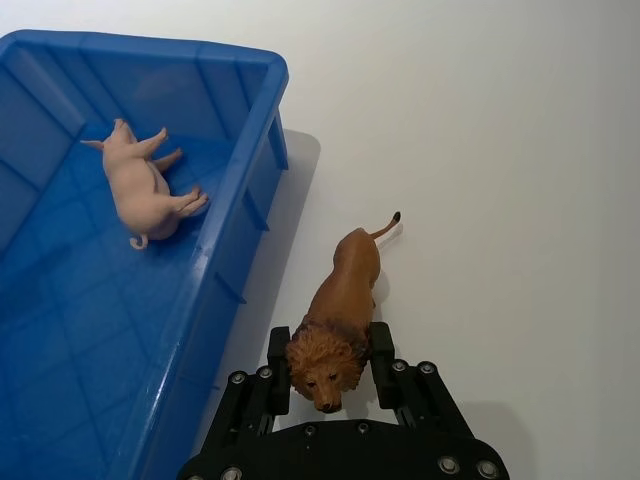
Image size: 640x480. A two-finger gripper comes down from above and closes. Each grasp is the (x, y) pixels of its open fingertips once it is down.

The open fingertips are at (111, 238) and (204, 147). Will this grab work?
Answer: No

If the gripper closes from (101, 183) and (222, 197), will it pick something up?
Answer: Yes

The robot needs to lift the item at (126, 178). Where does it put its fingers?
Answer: [[104, 218], [193, 168]]

